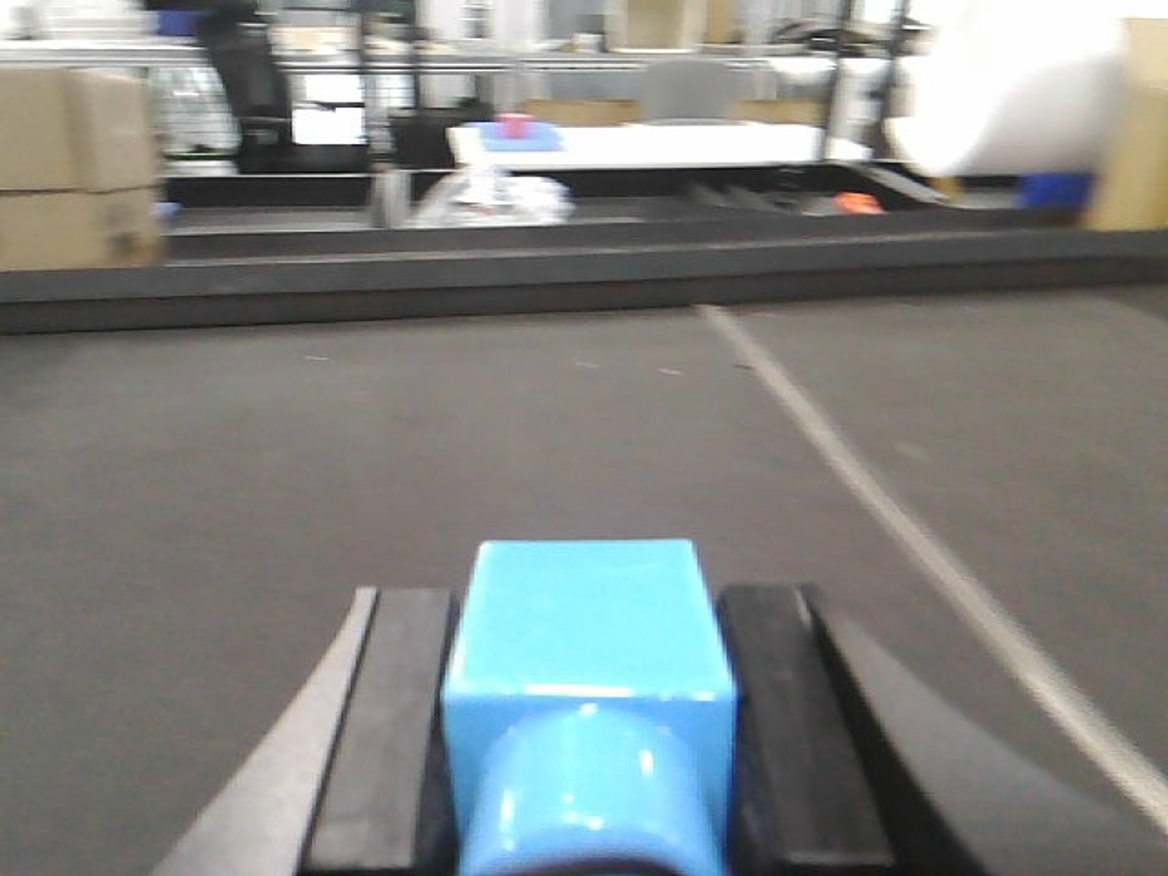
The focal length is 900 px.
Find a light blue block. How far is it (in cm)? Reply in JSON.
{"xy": [590, 698], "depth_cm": 9.3}
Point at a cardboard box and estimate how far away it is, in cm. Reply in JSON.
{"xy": [1128, 201], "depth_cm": 135.1}
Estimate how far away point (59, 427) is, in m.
0.84
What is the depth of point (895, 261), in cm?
117.3
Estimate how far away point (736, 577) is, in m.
0.66
